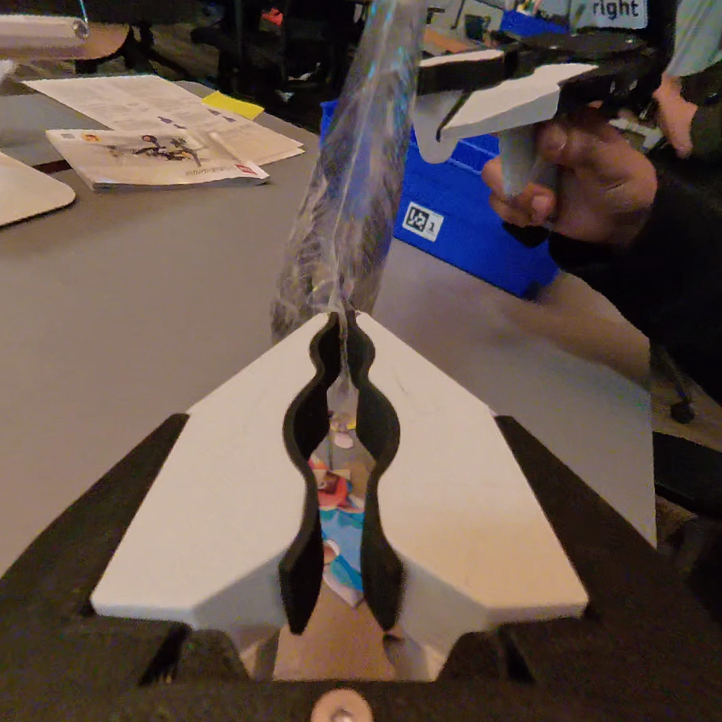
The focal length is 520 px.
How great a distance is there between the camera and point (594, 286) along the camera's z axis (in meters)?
0.387

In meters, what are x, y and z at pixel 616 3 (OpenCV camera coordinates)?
(0.144, -0.205, 0.304)

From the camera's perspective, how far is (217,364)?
353 millimetres

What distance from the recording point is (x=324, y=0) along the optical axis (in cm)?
231.4

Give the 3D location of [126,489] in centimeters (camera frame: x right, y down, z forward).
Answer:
(-3.6, 2.0, 7.9)

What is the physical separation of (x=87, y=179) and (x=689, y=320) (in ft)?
1.705

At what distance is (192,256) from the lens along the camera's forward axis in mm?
445

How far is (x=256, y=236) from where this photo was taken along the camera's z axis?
50.4 centimetres

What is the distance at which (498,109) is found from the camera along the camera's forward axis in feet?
0.808

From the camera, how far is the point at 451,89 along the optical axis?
31.4cm

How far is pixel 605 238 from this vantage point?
0.363 meters

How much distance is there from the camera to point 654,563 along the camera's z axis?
0.231ft

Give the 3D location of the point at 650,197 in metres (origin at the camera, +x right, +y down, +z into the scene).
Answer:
(0.181, -0.104, 0.336)
